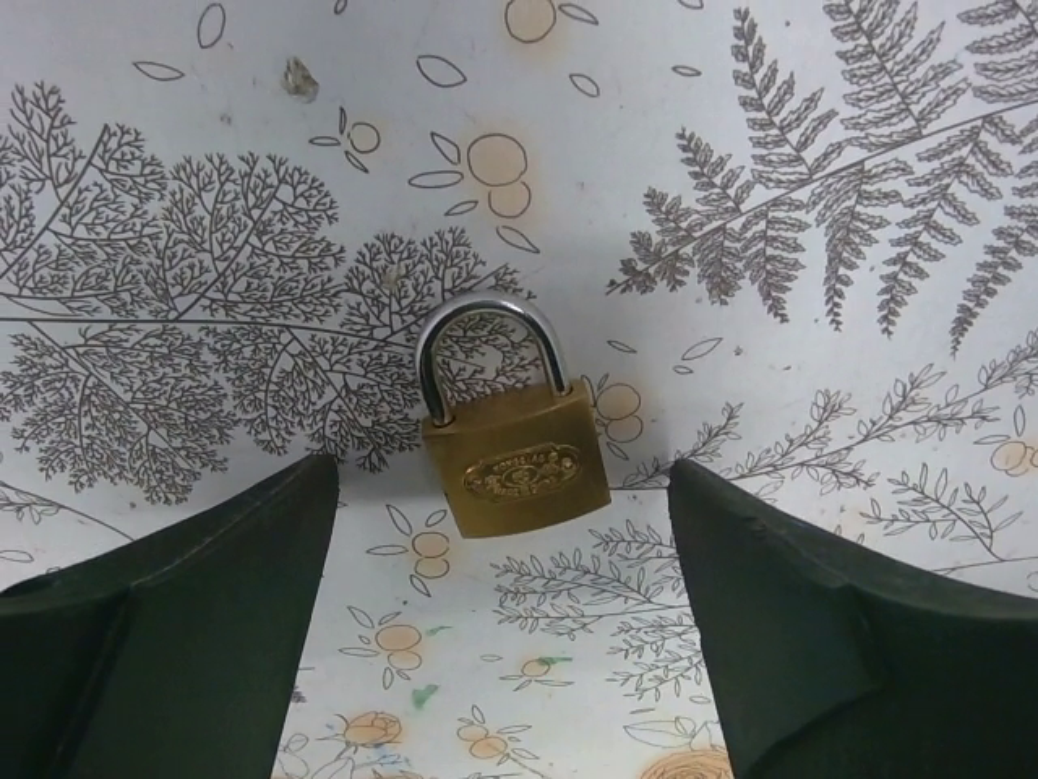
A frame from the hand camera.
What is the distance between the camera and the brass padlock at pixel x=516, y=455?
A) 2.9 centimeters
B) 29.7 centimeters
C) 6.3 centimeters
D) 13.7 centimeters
D

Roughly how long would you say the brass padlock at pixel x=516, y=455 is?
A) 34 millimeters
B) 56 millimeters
B

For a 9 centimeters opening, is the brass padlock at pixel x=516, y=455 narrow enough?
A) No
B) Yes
B

